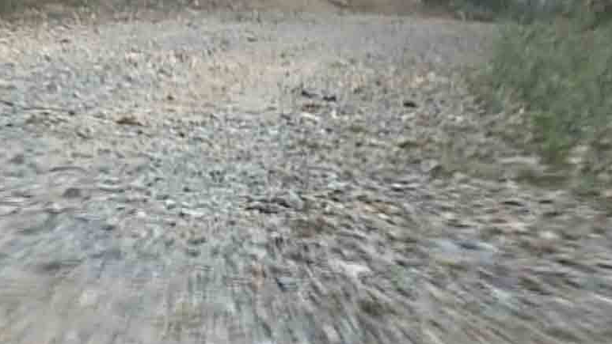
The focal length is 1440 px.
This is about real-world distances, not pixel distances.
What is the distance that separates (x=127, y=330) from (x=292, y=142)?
440cm

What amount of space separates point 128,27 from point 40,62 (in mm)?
4816

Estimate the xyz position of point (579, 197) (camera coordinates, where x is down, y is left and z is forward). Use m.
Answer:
(0.11, -1.23, 6.52)

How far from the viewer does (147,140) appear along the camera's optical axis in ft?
26.9

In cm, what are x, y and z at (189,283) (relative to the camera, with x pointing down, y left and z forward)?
(36, 37, 466)

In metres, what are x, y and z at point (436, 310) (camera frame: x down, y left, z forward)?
(0.41, -0.39, 4.38)

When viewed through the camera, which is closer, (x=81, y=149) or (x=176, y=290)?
(x=176, y=290)

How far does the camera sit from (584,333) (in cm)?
410

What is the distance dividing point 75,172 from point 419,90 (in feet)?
16.5

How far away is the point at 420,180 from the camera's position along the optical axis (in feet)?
23.2

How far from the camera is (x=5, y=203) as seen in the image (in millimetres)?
5971

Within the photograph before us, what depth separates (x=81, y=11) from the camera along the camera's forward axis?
61.3 ft

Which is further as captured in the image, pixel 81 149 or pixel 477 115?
pixel 477 115

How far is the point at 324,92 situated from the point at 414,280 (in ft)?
21.5

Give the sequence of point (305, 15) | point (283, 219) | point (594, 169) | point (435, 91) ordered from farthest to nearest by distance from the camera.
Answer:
point (305, 15)
point (435, 91)
point (594, 169)
point (283, 219)

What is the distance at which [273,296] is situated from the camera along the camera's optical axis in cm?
453

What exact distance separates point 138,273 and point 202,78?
7.31 m

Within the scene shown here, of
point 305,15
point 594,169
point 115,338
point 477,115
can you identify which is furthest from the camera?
point 305,15

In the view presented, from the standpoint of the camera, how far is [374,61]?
14326 mm

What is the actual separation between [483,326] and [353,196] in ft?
7.82

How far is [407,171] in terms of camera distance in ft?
24.2

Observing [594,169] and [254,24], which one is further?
[254,24]

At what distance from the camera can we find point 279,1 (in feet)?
76.7
